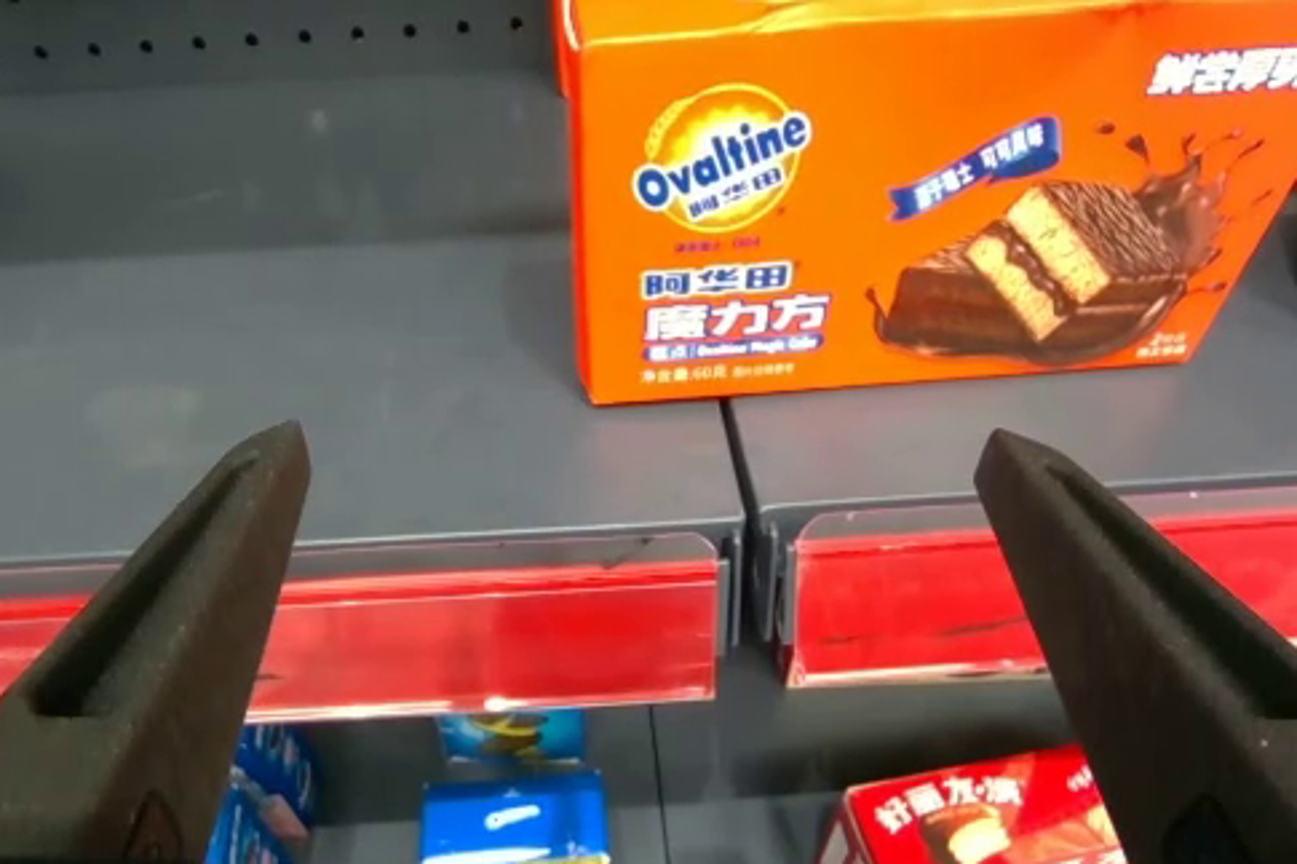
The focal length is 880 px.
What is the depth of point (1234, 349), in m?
0.26
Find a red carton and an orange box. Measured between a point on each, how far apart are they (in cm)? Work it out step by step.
Red carton: pixel (969, 846), depth ~ 45.4 cm
Orange box: pixel (915, 188), depth ~ 20.6 cm
Offset in the image plane ~ 28.8 cm
Depth offset = 45.4 - 20.6 = 24.8 cm
Distance = sqrt(offset in the image plane**2 + depth offset**2) = sqrt(28.8**2 + 24.8**2) = 38.0 cm
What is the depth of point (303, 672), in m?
0.23
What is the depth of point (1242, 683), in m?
0.08
